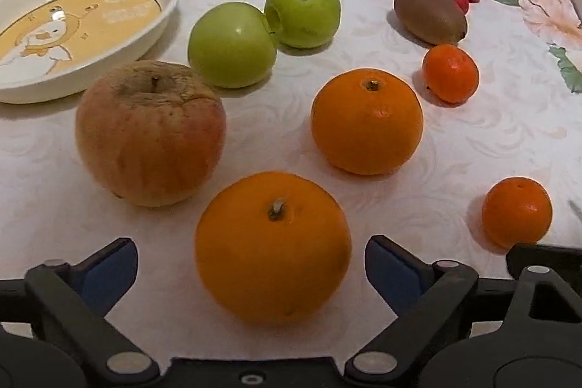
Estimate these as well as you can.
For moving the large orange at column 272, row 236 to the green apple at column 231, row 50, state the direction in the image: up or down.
up
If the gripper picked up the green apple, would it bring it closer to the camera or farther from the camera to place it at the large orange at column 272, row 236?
closer
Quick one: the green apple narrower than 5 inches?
yes
